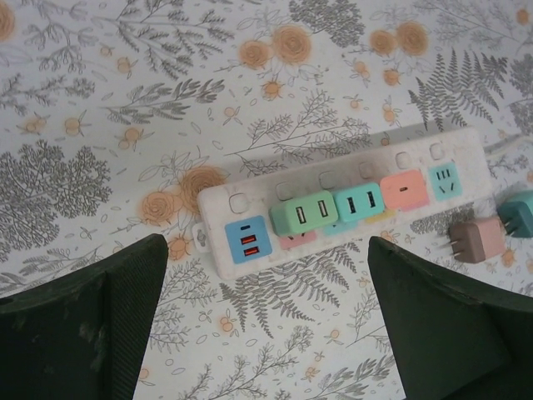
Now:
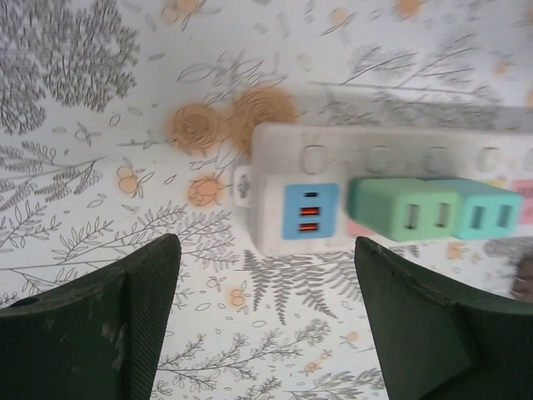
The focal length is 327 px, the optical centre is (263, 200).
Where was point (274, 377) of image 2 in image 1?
[282, 390]
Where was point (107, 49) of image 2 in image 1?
[90, 177]
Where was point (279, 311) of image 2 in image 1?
[264, 327]
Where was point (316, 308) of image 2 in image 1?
[294, 316]
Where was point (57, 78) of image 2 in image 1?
[62, 203]
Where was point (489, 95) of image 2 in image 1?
[355, 123]
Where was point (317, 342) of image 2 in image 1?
[307, 347]
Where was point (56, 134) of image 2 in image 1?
[68, 238]
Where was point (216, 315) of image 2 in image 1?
[214, 343]
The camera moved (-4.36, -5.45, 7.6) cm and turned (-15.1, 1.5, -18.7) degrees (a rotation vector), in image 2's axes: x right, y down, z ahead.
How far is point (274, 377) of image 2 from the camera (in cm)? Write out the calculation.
Same point in image 1: (282, 390)
Lens distortion: small
Without the rotation = (282, 390) rotated by (15.1, -1.5, 18.7) degrees = (230, 285)
Disparity in y = 285 - 377 = -92 px
Pixels from centre = 285 - 200 = 85 px
Depth = (focal length · move down - pixels from centre · move ahead) / disparity = (327 · (-5.45) - 85 · 7.6) / (-92) = (-1782.15 - 646) / (-92) = -2428.15 / (-92) = 26.4 cm
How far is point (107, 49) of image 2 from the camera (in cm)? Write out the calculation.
Same point in image 1: (90, 177)
Lens distortion: small
Without the rotation = (90, 177) rotated by (15.1, -1.5, 18.7) degrees = (97, 24)
Disparity in y = 24 - 49 = -25 px
Pixels from centre = 24 - 200 = -176 px
Depth = (focal length · move down - pixels from centre · move ahead) / disparity = (327 · (-5.45) - (-176) · 7.6) / (-25) = (-1782.15 - (-1337.6)) / (-25) = -444.55 / (-25) = 17.8 cm
